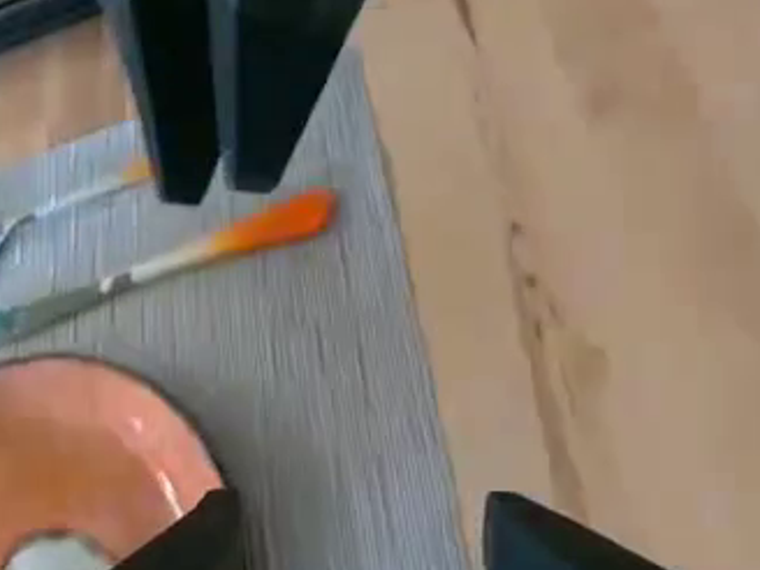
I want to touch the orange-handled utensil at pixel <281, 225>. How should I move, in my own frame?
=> left 1.8 cm, up 1.1 cm, forward 25.5 cm
